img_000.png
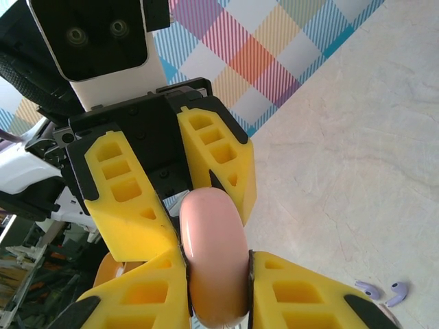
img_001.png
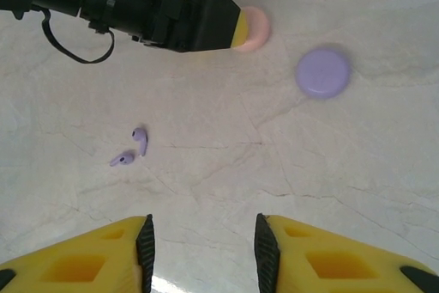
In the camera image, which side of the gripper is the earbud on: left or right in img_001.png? left
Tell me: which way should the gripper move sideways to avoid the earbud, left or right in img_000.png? left
